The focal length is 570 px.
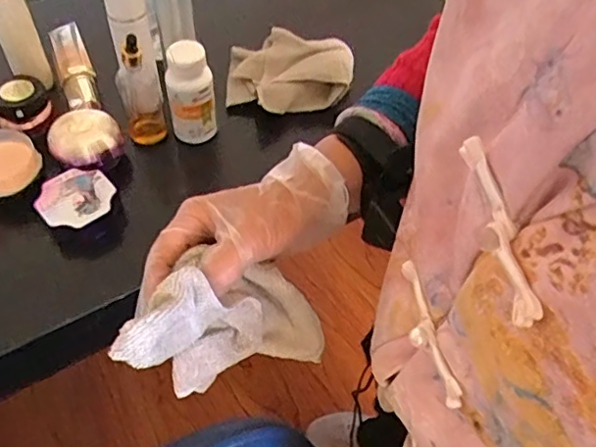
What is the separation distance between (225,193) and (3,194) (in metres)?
0.330

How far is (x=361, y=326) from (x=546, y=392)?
1218 mm

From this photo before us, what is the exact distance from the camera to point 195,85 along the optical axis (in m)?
0.614

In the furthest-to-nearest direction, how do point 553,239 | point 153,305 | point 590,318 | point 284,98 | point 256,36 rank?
point 256,36
point 284,98
point 153,305
point 553,239
point 590,318

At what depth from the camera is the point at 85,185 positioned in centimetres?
58.6

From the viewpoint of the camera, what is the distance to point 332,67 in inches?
28.07

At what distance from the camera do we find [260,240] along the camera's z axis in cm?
33.9

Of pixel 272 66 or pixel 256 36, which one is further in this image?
pixel 256 36

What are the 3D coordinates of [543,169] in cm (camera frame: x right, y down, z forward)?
(8.8, -1.9, 20.3)

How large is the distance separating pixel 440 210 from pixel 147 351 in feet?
0.582

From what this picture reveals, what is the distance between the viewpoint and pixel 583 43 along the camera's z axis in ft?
0.616

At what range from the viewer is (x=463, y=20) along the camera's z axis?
28.6 centimetres

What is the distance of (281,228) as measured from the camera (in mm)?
350

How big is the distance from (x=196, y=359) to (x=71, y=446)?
975 mm

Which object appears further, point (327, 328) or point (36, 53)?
point (327, 328)

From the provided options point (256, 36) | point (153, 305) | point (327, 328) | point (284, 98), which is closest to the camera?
point (153, 305)

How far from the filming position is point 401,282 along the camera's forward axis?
33.6cm

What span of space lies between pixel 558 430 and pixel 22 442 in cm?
115.5

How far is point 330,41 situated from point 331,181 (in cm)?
42.2

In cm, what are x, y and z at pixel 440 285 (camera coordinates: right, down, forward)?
(7.5, 3.3, 30.0)

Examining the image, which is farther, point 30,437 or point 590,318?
point 30,437

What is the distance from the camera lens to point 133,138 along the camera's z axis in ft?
2.233

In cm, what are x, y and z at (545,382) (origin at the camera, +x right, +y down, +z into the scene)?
(9.2, 5.9, 21.0)
